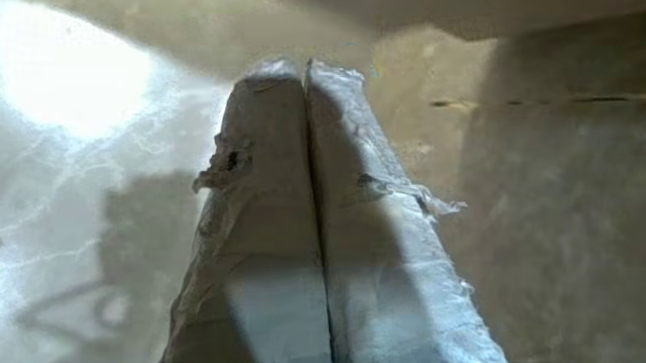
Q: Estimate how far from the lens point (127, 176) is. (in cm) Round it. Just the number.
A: 57
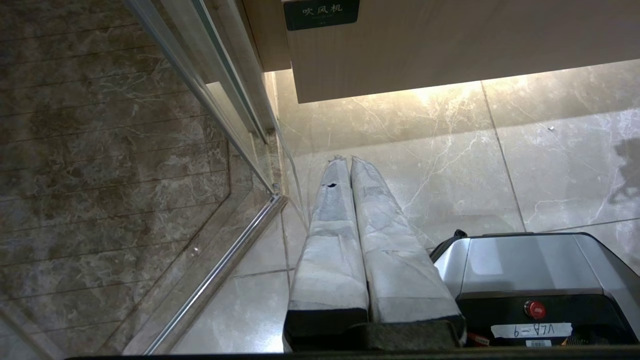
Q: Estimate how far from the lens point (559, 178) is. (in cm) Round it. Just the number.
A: 82
